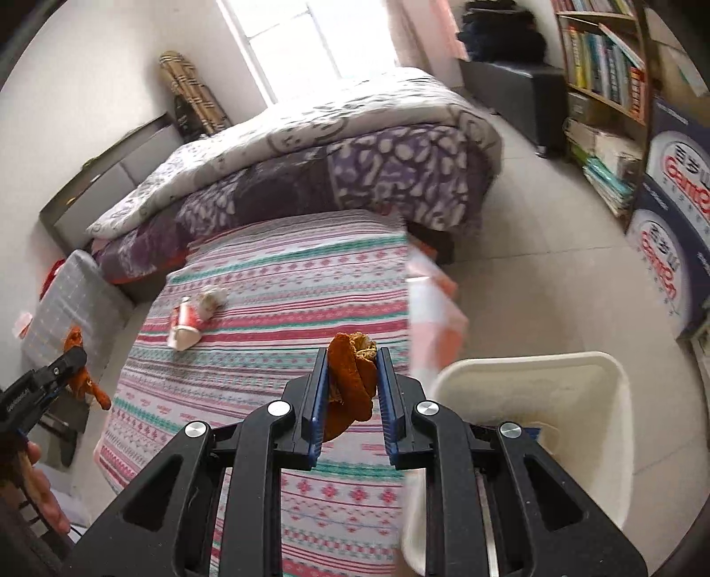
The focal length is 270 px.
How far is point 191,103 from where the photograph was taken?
170.7cm

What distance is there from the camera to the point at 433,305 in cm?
31.5

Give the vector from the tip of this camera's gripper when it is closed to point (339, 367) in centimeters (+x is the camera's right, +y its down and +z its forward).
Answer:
(-0.7, -0.5, -2.0)

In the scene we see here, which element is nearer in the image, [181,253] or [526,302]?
[526,302]

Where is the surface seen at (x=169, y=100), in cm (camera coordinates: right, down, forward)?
(-174.8, -179.4, 165.1)

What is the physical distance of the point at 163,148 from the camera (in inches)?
64.70

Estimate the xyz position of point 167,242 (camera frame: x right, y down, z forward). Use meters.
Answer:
(-0.602, -0.155, 0.723)

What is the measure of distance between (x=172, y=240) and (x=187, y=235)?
0.089 meters

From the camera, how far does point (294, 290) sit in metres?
0.399

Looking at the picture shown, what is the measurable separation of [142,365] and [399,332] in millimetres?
503

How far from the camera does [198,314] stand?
0.417 meters

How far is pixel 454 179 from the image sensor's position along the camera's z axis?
0.457 metres

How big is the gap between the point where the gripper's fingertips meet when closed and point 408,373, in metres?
0.152

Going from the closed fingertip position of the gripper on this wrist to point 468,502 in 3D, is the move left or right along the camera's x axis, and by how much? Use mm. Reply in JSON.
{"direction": "right", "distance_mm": 24}

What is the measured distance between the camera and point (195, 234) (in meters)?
0.674

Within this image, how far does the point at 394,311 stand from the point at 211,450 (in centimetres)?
27.6

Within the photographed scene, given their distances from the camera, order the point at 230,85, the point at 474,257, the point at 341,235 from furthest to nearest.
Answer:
the point at 230,85, the point at 474,257, the point at 341,235

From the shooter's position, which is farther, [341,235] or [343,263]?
[341,235]

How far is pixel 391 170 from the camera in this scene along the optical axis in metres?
0.481

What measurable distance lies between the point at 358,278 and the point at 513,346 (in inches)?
14.43

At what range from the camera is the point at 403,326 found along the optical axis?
30.2 cm

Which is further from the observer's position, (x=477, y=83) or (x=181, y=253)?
(x=477, y=83)

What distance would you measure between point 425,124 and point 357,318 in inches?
16.67

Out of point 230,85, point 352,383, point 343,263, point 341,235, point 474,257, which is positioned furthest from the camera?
point 230,85

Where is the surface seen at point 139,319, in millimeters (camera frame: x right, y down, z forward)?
(-1117, 150, 1086)

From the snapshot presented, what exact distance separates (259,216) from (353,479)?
1.850 feet

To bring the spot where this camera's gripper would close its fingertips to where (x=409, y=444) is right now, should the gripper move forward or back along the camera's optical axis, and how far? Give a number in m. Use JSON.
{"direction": "back", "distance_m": 0.062}
